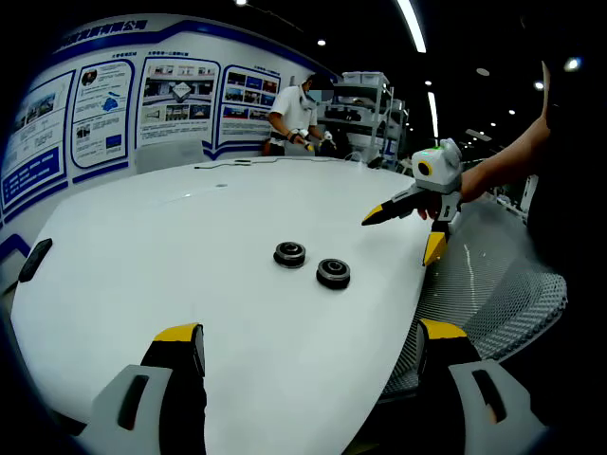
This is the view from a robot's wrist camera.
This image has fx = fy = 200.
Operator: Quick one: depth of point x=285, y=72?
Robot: About 231.5 centimeters
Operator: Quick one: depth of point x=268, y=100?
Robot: About 237.9 centimeters
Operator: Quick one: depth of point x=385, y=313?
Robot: About 21.1 centimeters
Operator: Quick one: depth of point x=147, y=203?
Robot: About 41.8 centimeters
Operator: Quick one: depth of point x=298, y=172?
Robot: About 93.3 centimeters
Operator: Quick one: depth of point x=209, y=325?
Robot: About 16.7 centimeters
